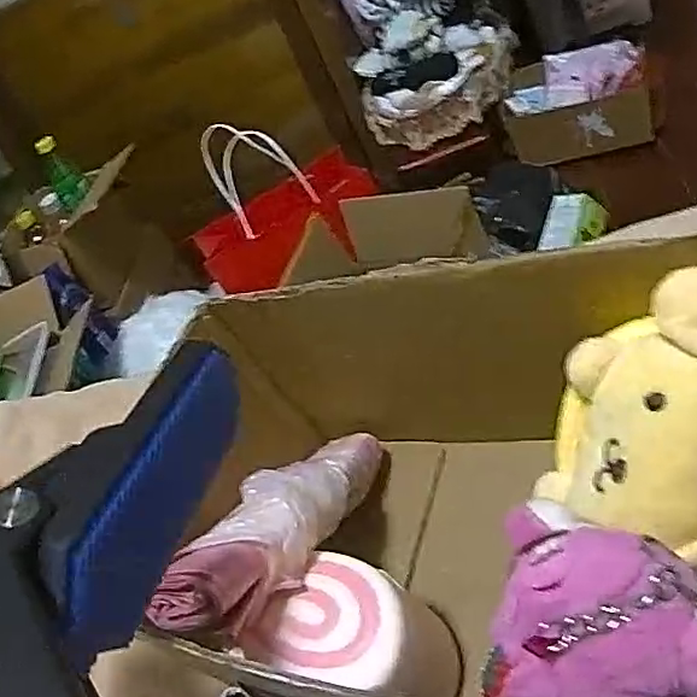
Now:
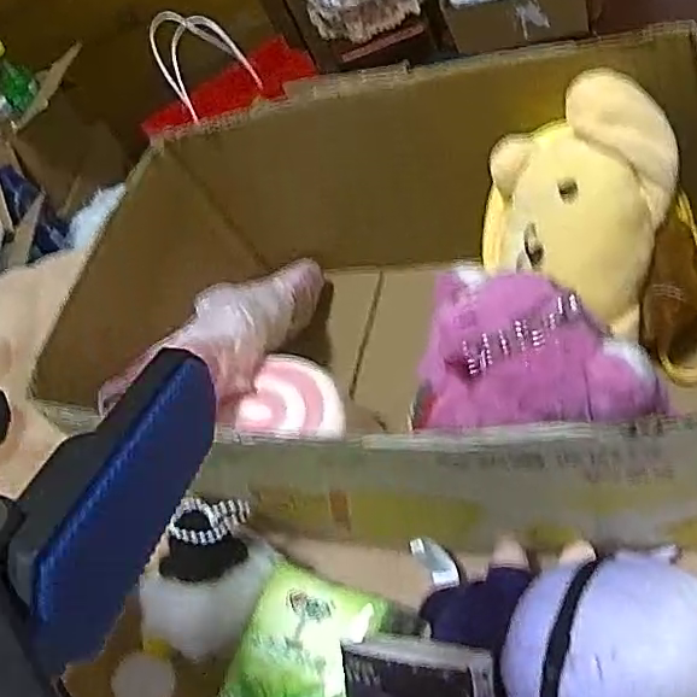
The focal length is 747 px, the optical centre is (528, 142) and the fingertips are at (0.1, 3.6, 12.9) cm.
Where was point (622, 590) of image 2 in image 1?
out of view
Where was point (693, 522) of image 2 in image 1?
out of view
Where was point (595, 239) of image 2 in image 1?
[682, 453]
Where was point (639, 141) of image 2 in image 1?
out of view
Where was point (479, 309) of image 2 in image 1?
[562, 578]
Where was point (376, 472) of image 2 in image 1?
out of view
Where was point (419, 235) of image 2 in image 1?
[485, 414]
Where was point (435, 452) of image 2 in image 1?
out of view
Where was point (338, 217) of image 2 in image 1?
[397, 391]
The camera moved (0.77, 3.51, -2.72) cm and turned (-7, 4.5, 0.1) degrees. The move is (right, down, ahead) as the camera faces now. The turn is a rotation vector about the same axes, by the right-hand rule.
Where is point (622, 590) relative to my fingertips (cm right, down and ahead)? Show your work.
Match in image 1: out of view, so can't triangulate
Depth by eye ≈ 18.5 cm
Right of the camera ≈ 2.7 cm
Down from the camera ≈ 12.9 cm
Offset = (right, down, depth) − fingertips = (2.7, 12.9, 18.5) − (0.1, 3.6, 12.9) = (2.6, 9.3, 5.6) cm
Between the fingers? no
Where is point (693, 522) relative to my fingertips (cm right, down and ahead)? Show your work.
Match in image 1: out of view, so can't triangulate
Depth by eye ≈ 19.7 cm
Right of the camera ≈ 4.9 cm
Down from the camera ≈ 11.3 cm
Offset = (right, down, depth) − fingertips = (4.9, 11.3, 19.7) − (0.1, 3.6, 12.9) = (4.8, 7.7, 6.8) cm
Between the fingers? no
